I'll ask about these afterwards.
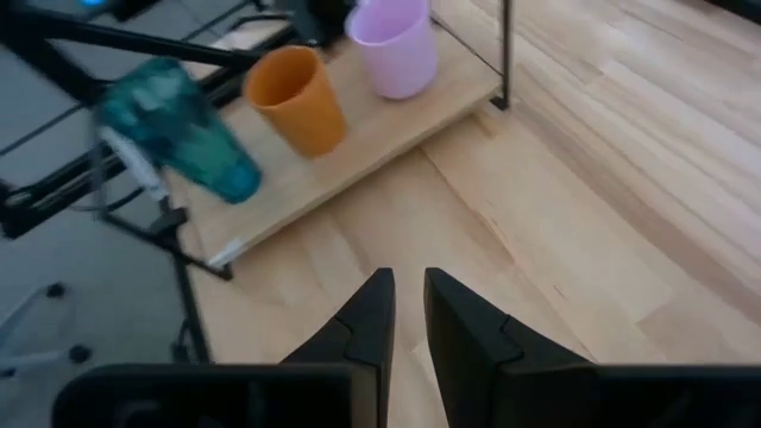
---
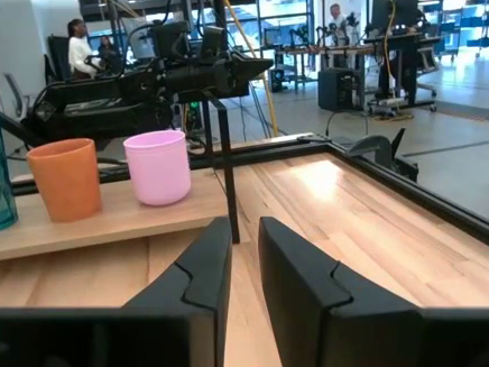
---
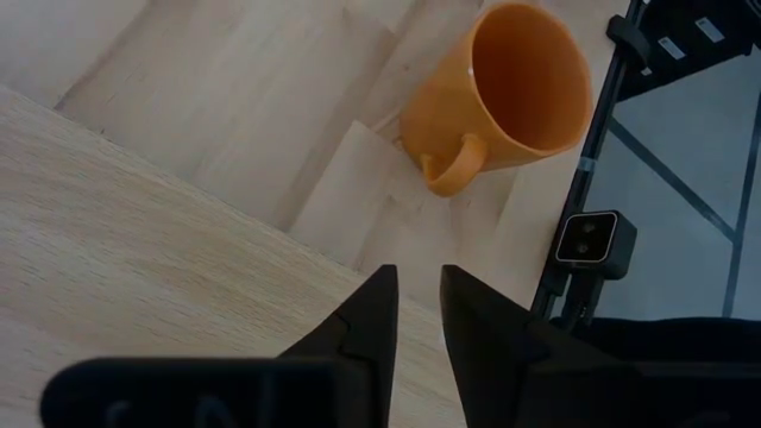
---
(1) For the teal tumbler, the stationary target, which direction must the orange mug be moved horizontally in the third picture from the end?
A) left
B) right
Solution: A) left
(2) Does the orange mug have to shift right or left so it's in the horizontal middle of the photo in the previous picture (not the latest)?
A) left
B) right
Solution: B) right
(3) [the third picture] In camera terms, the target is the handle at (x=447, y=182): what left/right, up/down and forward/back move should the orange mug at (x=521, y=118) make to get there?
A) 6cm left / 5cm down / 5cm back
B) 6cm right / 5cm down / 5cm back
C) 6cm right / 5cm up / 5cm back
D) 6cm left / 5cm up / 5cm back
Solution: A) 6cm left / 5cm down / 5cm back
